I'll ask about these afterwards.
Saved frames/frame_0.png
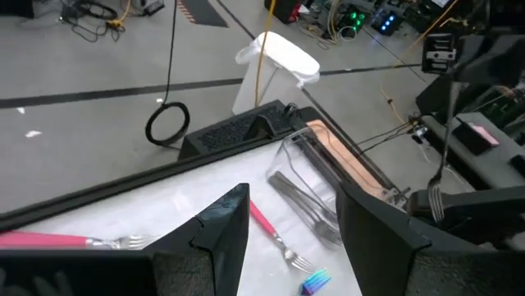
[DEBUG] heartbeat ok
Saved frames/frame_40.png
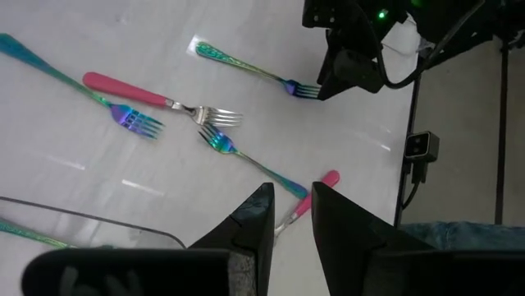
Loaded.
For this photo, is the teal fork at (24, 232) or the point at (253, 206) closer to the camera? The point at (253, 206).
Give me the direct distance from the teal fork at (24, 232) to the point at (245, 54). ~33.7 cm.
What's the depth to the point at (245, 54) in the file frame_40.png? ~39.8 cm.
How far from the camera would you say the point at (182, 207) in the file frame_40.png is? ~32.6 cm.
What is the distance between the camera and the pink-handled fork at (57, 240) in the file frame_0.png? ~35.7 cm.
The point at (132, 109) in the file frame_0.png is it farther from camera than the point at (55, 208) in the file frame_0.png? Yes.
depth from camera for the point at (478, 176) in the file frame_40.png ~181.1 cm.
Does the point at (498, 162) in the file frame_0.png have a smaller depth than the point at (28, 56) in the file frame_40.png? No.
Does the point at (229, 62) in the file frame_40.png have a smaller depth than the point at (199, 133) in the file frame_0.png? Yes.
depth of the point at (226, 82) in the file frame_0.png ~232.8 cm.
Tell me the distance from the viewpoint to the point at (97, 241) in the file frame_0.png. ~38.2 cm.
